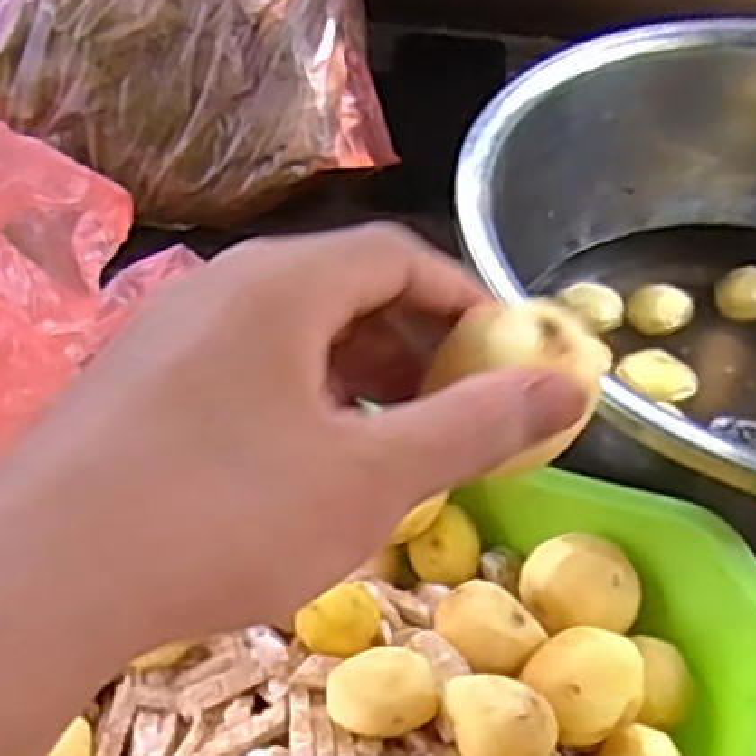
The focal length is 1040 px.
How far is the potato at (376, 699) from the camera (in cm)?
32.6
